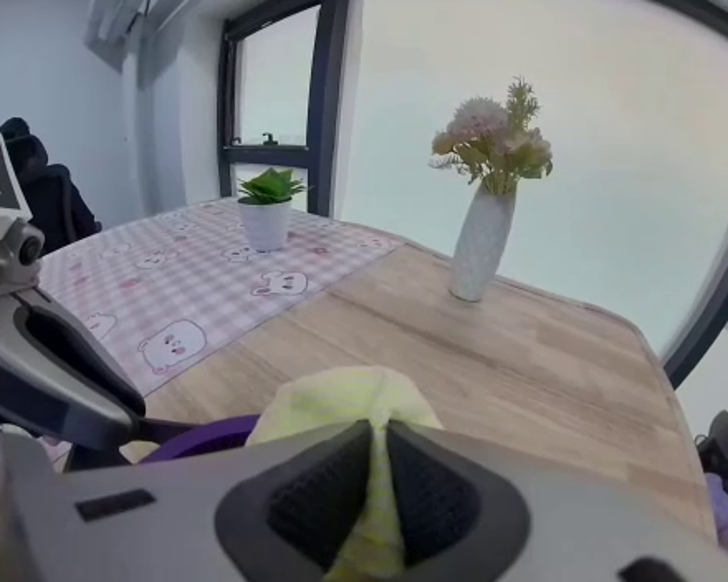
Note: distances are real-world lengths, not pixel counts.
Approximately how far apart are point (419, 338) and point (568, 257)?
785 mm

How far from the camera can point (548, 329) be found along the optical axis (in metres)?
0.340

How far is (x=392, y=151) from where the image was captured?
973 mm

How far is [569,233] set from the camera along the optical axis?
27.07 inches

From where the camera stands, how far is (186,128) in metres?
1.231

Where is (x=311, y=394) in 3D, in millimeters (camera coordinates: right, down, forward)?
(-29, 57, 130)

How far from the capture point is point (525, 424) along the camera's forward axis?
202mm

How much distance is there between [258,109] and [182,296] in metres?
1.488

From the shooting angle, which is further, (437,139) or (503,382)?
(437,139)

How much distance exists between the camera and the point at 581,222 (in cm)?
65.0

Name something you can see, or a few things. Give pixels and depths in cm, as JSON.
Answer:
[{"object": "pale yellow cloth", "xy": [341, 404], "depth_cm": 12.3}]

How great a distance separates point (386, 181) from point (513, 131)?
2.823ft

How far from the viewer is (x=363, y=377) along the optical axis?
0.417 ft

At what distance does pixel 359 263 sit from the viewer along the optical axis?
0.477 m

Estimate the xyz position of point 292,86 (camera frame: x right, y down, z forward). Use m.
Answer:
(-0.387, -1.064, 1.083)

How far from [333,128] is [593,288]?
1.248 metres

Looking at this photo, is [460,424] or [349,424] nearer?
[349,424]

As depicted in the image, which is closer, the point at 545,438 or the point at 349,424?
the point at 349,424
